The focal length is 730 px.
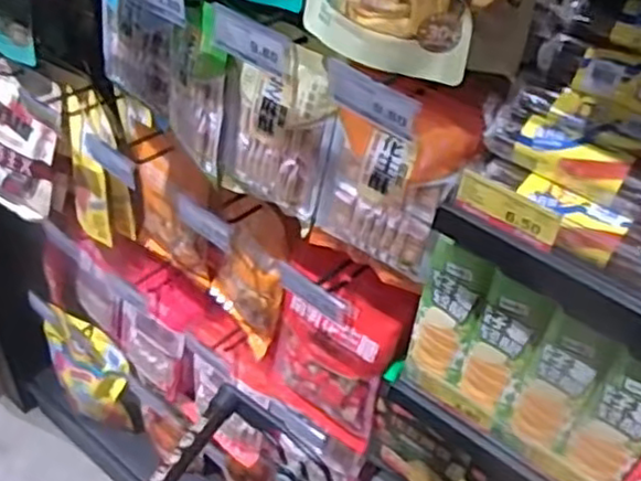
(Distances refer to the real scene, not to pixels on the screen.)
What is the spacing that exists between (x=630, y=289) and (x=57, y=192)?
1026mm

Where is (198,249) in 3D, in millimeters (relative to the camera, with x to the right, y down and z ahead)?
(-204, 16, 1202)

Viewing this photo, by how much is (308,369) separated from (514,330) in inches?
15.15

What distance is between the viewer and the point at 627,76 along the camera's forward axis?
596mm

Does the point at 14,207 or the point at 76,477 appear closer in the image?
the point at 14,207

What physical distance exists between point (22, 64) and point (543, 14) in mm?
899

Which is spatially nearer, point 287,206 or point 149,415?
point 287,206

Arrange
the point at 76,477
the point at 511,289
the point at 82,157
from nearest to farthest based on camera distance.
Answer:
the point at 511,289 → the point at 82,157 → the point at 76,477

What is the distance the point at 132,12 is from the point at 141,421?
1.024m

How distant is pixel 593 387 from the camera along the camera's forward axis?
68.8cm

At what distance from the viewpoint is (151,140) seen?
112.7cm

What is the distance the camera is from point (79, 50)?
1.256m

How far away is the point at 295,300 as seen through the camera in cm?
101.0

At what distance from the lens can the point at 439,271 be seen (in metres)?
0.747

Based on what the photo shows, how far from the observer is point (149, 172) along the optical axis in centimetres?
115.3

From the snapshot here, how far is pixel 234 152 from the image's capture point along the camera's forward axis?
0.906 meters

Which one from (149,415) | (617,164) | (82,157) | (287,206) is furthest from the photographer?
(149,415)

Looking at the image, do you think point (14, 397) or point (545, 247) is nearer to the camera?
point (545, 247)

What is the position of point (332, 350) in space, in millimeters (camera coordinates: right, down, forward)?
(16, 148, 979)

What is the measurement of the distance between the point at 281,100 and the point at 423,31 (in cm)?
21.0

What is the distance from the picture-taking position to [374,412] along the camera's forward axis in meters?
1.002

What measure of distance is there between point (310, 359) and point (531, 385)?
0.355 metres

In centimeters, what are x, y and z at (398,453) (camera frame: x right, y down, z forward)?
(10.9, 29.9, 102.4)
